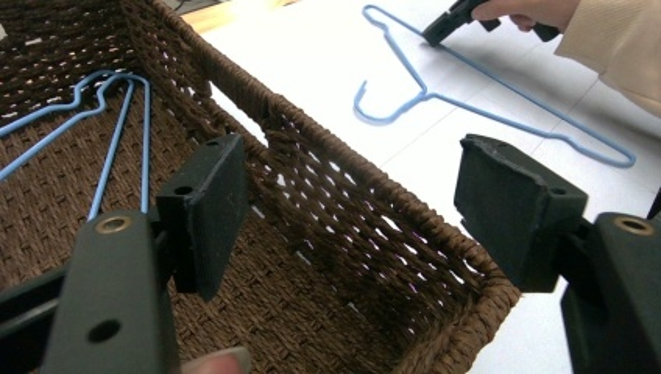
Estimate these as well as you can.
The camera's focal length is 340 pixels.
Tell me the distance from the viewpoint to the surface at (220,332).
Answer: 210 millimeters
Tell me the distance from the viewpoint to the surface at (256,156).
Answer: 233 millimeters
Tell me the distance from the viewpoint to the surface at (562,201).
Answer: 75 millimeters
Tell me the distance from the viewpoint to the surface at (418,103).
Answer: 378 millimeters
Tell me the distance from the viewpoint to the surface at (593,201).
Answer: 309 millimeters
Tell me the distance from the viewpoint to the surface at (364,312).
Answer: 223 millimeters
